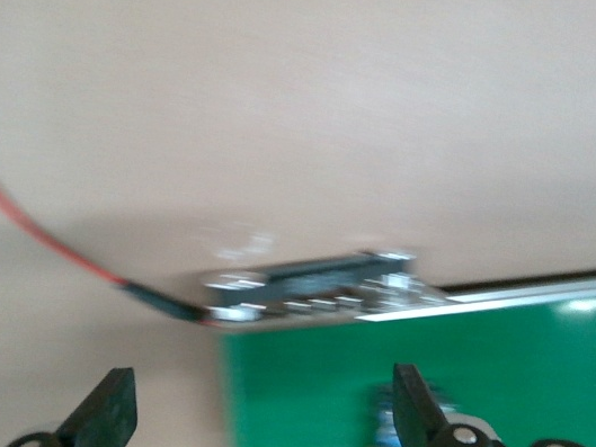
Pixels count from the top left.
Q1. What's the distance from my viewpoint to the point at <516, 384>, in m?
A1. Somewhere near 0.262 m.

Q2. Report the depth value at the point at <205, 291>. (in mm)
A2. The point at <205, 291> sits about 298 mm away.

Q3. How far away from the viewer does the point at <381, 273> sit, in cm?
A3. 27.0 cm or so.

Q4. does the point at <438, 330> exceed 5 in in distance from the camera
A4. Yes

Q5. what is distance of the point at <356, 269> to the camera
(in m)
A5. The point at <356, 269> sits about 0.262 m away.

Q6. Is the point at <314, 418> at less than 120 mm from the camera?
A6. No

